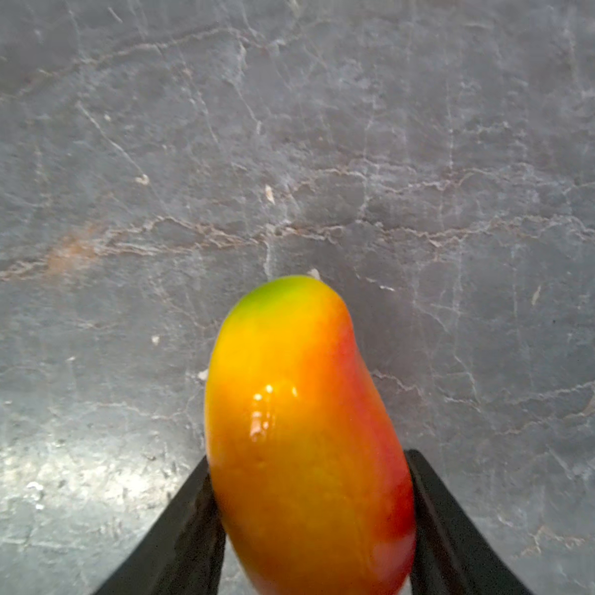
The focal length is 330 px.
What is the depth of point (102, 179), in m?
0.107
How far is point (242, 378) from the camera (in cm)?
7.0
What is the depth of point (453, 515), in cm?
7.1
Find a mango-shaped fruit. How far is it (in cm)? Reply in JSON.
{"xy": [310, 477], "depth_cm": 6.6}
